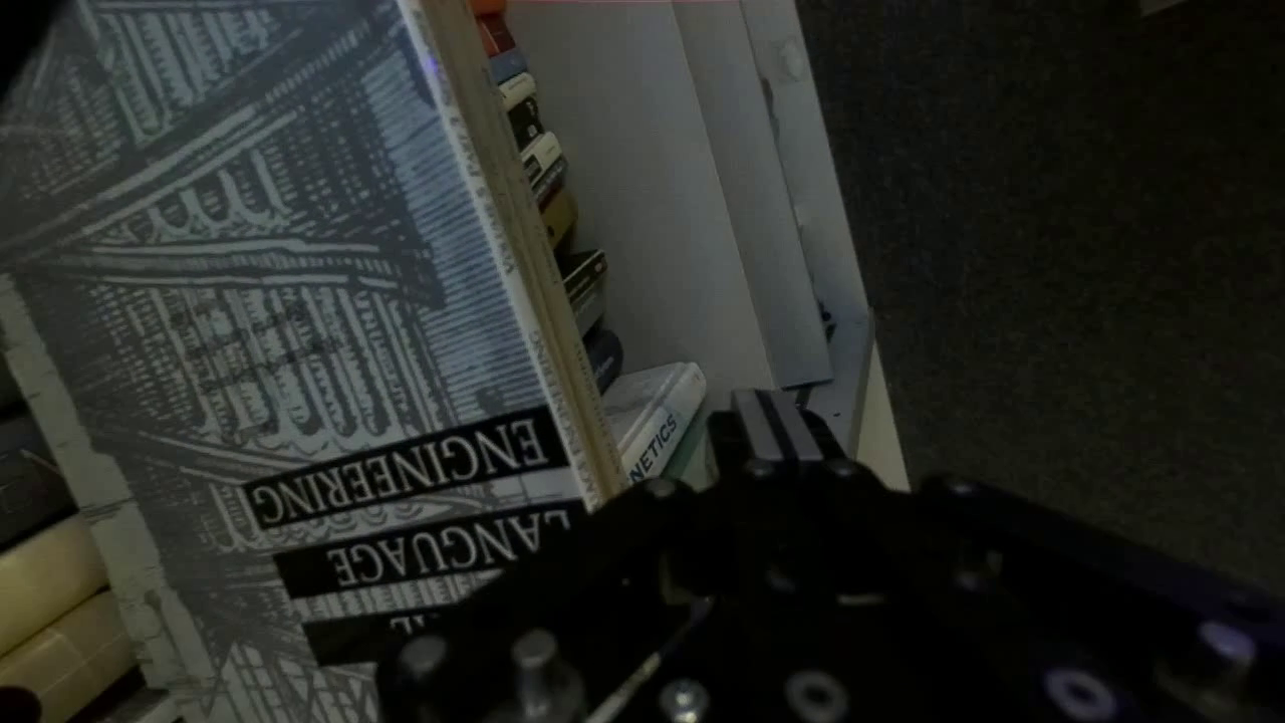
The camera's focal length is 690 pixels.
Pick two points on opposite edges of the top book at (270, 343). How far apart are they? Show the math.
True size ≈ 17.4 cm
Endpoints: (38, 422), (549, 250)
Size in pixels = √((549 - 38)² + (422 - 250)²) = 539 px
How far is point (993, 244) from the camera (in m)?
1.226
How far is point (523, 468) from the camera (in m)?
0.156
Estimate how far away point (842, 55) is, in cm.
122.5
